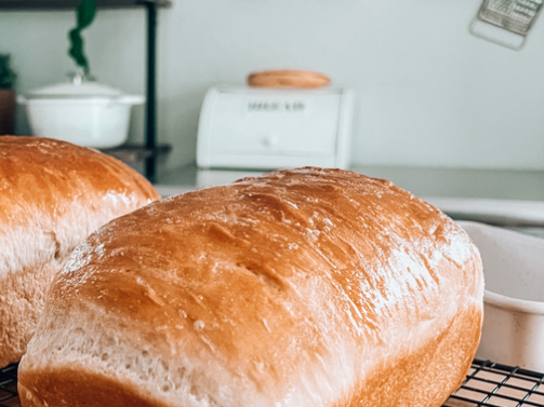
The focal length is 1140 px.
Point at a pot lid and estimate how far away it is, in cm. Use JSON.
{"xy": [77, 90], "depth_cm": 256.1}
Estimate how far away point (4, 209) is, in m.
1.61
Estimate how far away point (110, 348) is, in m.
1.36
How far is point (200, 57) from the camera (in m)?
2.81
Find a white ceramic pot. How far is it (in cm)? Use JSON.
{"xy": [80, 112], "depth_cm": 254.7}
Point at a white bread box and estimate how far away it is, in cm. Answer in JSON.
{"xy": [274, 127], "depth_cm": 248.7}
